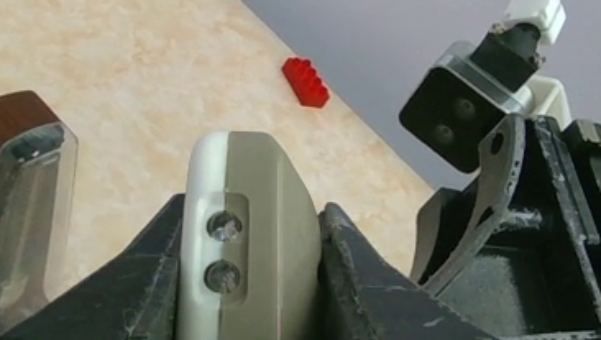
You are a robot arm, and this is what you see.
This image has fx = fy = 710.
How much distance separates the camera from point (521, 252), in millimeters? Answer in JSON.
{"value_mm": 225}

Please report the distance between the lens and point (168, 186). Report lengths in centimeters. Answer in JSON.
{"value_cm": 62.2}

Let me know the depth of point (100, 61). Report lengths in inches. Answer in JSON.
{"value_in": 27.1}

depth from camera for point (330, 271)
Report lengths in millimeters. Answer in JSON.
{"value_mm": 109}

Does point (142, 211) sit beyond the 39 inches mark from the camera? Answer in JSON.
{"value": false}

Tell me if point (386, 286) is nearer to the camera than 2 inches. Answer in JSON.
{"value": false}

